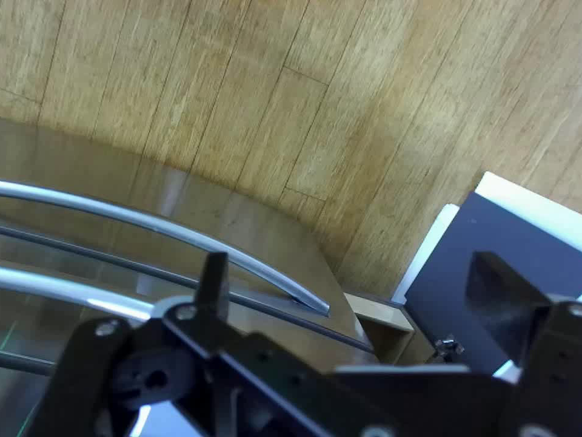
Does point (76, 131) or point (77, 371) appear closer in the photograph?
point (77, 371)

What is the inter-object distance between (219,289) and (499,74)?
1.269 metres

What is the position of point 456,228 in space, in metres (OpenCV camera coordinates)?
(0.433, 0.027, 1.205)

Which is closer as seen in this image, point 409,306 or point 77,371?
point 77,371

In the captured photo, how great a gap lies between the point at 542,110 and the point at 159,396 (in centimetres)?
138.8

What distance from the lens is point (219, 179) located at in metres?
1.163

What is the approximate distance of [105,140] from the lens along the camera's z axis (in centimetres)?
107.4

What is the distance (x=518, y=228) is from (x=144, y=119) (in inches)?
35.63

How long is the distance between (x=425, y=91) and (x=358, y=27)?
0.243m

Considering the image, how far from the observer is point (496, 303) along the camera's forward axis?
14.6cm

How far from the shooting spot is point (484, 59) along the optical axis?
46.32 inches

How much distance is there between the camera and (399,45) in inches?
44.21

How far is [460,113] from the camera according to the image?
1214 millimetres

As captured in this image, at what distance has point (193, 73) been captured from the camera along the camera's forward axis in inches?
41.63

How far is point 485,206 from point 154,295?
0.879m

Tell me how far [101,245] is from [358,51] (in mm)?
790

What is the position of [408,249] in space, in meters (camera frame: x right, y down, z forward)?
(0.339, 0.089, 1.312)

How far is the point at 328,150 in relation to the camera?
1.184 meters

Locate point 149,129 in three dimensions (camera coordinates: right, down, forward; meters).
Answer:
(-0.352, -0.221, 1.084)

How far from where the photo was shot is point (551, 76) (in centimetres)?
122.6
